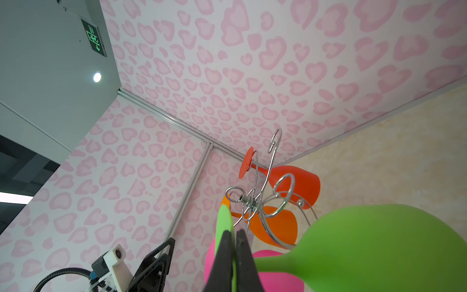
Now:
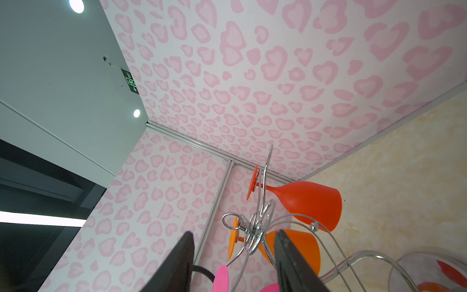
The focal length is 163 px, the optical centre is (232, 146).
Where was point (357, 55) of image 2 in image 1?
[345, 61]
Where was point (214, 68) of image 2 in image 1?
[211, 44]
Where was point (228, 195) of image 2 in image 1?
[204, 176]
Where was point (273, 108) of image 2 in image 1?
[262, 97]
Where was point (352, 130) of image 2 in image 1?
[325, 128]
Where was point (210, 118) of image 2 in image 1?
[195, 97]
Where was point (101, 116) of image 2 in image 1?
[49, 73]
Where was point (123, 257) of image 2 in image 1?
[85, 233]
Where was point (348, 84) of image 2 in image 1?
[331, 86]
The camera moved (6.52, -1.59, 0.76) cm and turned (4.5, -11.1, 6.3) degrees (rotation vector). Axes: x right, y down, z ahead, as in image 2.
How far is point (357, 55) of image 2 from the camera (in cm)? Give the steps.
Same point in image 1: (345, 61)
Lens distortion: small, but non-square pixels can throw off triangulation
Estimated depth ≈ 37.6 cm
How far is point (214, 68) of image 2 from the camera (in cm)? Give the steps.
Same point in image 1: (211, 44)
Lens distortion: small, but non-square pixels can throw off triangulation
Estimated depth ≈ 55.1 cm
